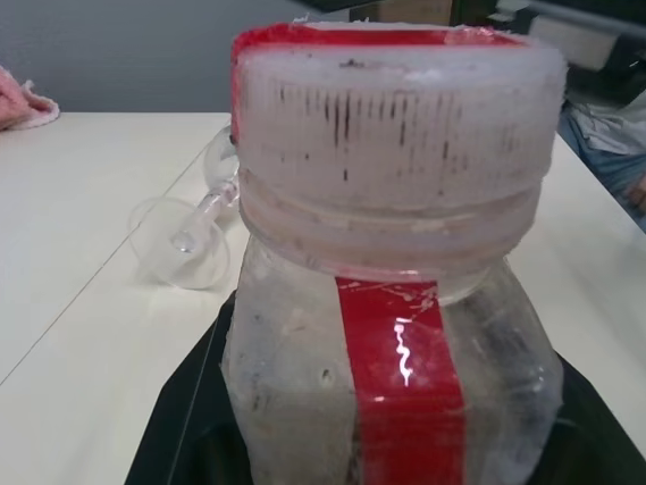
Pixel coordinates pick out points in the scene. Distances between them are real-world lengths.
- pixel <9, 103> to pixel <187, 368> dist: 692 millimetres
- depth of pixel <620, 216>: 360 millimetres
- less depth (pixel <9, 103> vs pixel <14, 435>): Pixel <14, 435>
- foreground pick, pixel <61, 417> vs pixel <139, 329>: Pixel <61, 417>
- farther of pixel <129, 250> and pixel <187, 368>: Pixel <129, 250>
